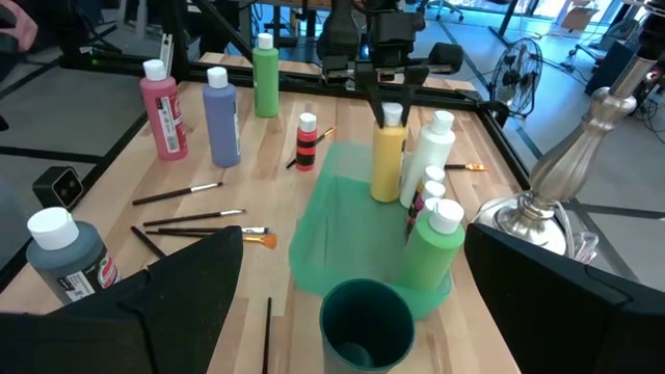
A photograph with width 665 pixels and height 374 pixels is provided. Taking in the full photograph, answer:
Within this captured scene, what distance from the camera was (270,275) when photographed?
1.416 feet

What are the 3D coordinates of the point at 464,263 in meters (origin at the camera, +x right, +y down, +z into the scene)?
(0.192, 0.114, 0.480)

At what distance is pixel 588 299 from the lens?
2.47 inches

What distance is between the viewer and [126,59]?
0.817 metres

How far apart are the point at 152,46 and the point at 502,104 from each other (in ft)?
10.437

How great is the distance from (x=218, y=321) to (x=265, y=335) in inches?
12.53

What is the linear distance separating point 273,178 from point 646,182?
285.4cm

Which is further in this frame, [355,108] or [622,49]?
[622,49]

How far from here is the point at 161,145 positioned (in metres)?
0.556

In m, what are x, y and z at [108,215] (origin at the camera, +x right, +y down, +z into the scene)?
(-0.316, 0.045, 0.475)

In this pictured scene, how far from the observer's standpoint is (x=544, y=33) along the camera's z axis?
4.551 metres

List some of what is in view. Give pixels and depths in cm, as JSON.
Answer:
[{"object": "yellow bottle", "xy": [387, 156], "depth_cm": 48.9}]

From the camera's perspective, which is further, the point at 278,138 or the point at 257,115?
the point at 257,115

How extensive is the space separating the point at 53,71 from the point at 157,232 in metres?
3.006

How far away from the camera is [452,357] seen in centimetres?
37.6

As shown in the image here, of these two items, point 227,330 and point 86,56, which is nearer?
point 227,330

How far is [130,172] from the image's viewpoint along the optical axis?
0.544 m

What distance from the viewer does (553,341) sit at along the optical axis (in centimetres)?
7.2
